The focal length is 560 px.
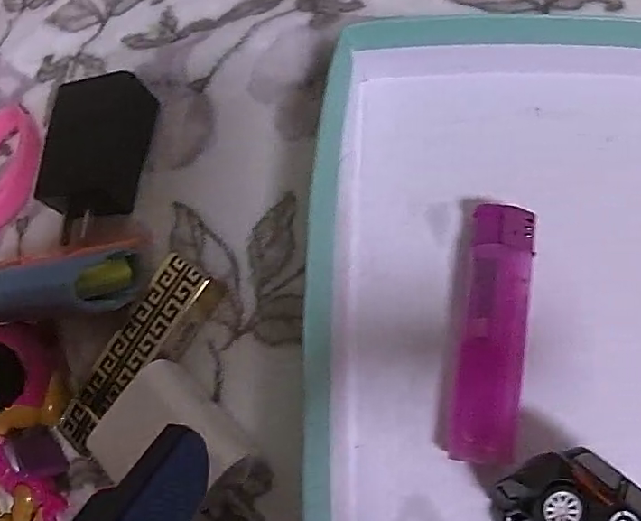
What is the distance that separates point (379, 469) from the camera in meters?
0.164

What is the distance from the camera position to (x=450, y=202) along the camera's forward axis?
185 mm

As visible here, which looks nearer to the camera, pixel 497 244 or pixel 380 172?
pixel 497 244

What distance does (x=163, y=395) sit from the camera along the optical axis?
165 mm

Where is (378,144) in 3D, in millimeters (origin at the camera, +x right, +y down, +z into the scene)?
(20, -42, 198)

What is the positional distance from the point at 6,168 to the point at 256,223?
0.492 feet

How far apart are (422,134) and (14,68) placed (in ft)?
0.756

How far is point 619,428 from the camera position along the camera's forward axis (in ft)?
0.487

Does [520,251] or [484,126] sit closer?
[520,251]

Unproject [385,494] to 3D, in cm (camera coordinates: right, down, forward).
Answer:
(1.8, 7.3, 16.1)

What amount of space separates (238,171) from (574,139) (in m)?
0.126

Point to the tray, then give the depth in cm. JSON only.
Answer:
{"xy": [334, 209], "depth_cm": 17.0}

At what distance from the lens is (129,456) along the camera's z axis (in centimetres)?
16.0

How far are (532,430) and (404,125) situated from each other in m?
0.116

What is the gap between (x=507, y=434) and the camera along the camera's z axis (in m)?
0.150

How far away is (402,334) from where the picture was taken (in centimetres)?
17.5

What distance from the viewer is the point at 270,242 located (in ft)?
0.654

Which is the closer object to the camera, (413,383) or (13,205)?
(413,383)
